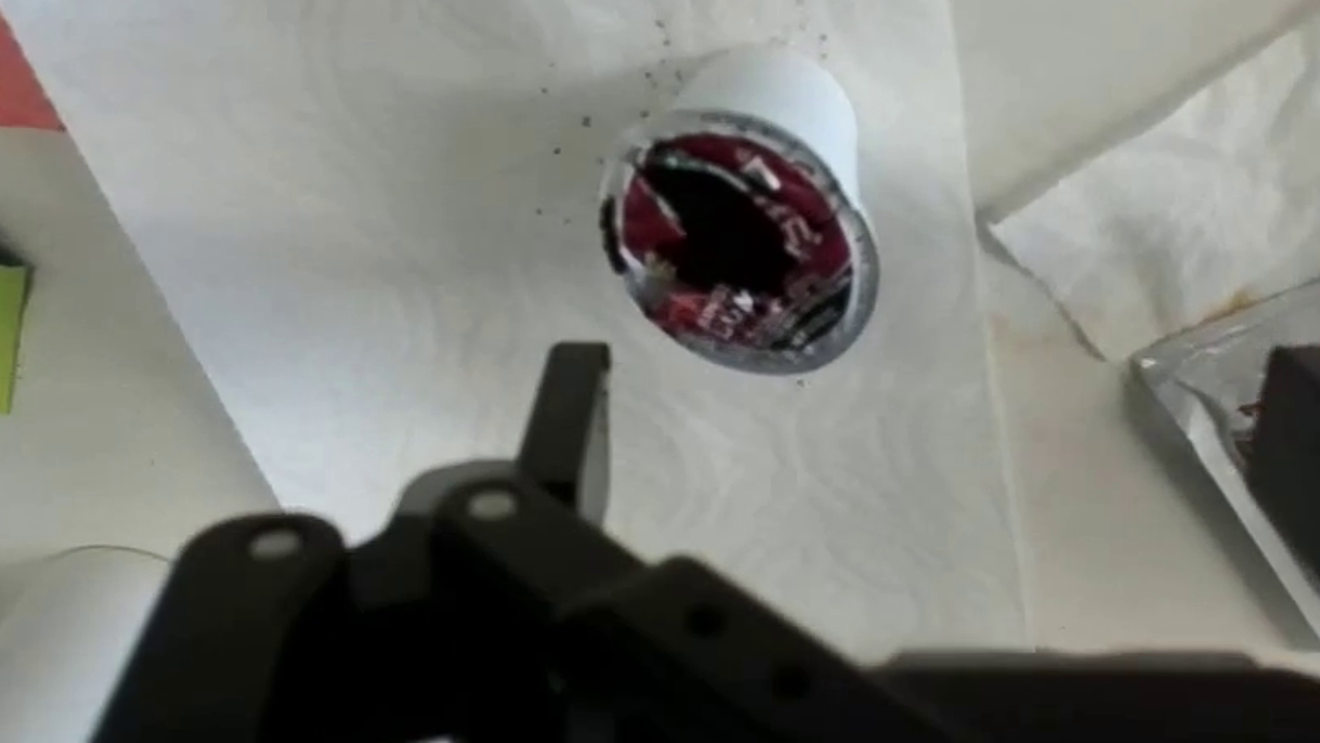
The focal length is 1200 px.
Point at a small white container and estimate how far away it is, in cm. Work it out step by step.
Position in the image: (738, 237)
Edges: (604, 237), (860, 197)
Apparent span = √((860 - 604)² + (237 - 197)²) = 259 px
Actual span ≈ 4.4 cm
Distance from the camera = focal length · actual span / apparent span = 1200 · 4.4 / 259 = 20.4 cm
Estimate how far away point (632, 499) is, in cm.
30.1
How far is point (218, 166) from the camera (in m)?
0.260
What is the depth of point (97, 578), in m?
0.341
